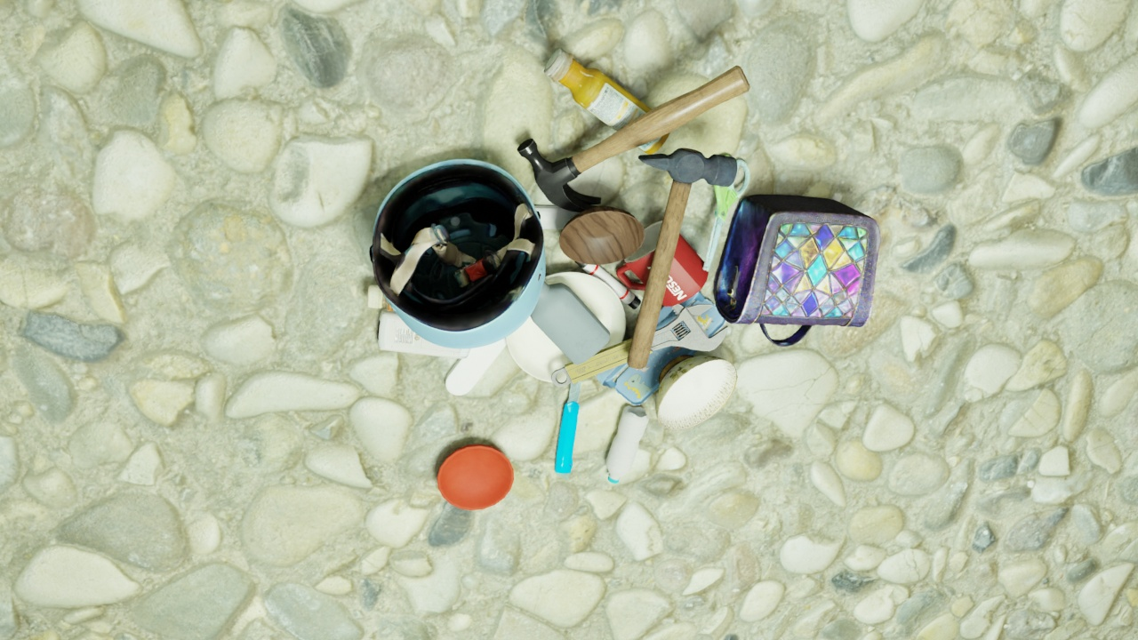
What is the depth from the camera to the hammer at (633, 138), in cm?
107.8
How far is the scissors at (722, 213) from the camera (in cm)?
118.0
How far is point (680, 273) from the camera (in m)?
1.160
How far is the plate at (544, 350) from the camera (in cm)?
123.2
